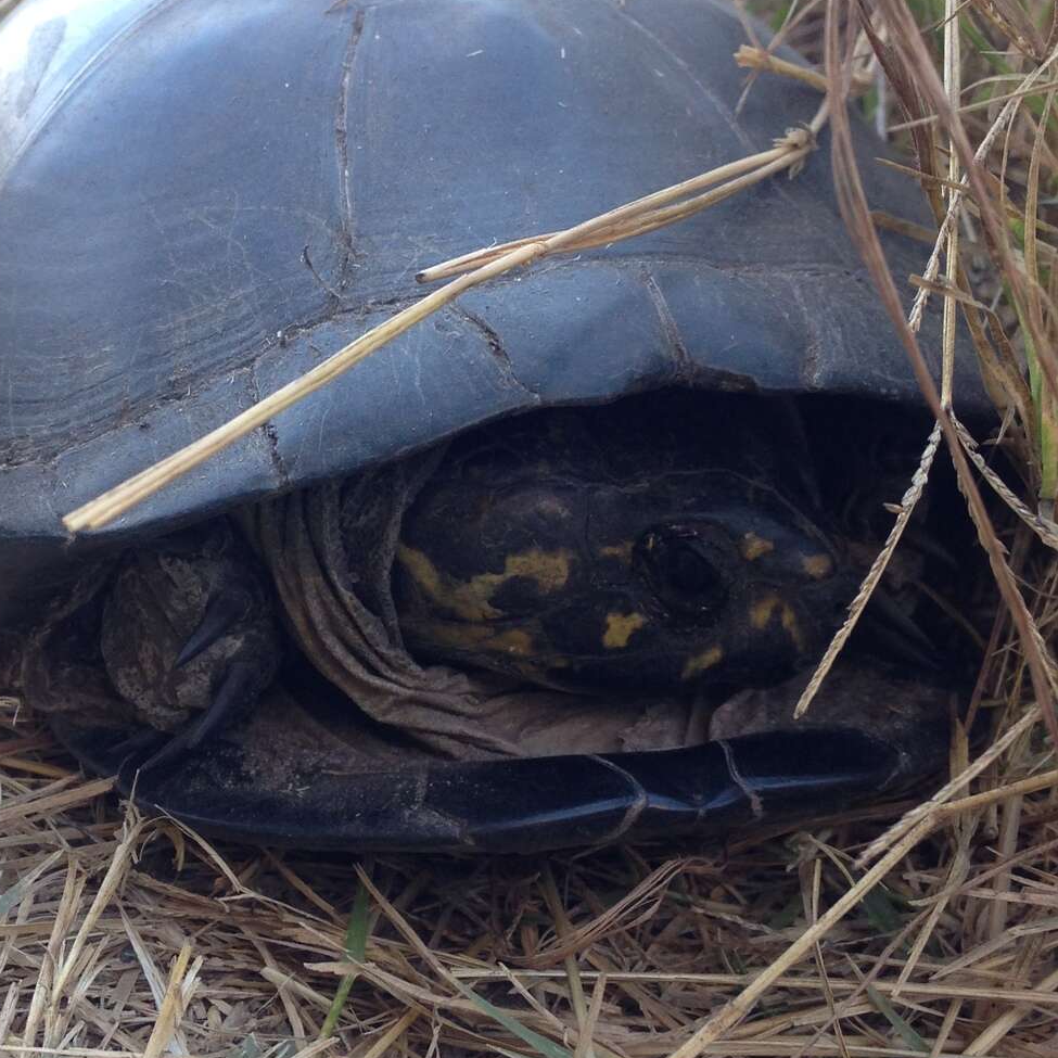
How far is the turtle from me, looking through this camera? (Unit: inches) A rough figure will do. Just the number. 16
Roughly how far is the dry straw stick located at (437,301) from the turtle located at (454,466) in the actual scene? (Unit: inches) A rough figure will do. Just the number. 3
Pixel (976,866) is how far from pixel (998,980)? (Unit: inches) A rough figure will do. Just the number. 1
